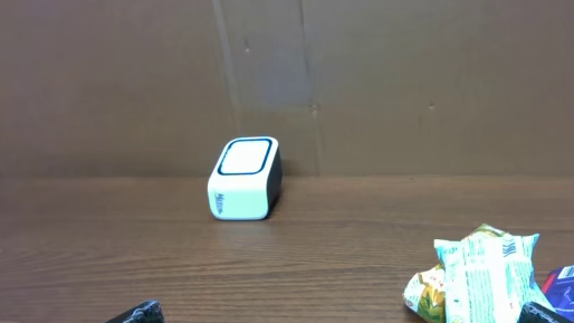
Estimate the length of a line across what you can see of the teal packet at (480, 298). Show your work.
Real size ≈ 7.0 cm
Edges: (446, 301), (543, 294)
Size in pixels = √((543 - 446)² + (301 - 294)²) = 97 px
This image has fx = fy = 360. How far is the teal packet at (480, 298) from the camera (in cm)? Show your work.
Depth = focal length · real size / size in pixels = 360 · 7.0 / 97 = 26.0 cm
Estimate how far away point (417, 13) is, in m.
0.538
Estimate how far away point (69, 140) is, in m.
0.754
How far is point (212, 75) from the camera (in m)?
0.639
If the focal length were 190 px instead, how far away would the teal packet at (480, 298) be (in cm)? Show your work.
Depth = focal length · real size / size in pixels = 190 · 7.0 / 97 = 13.7 cm
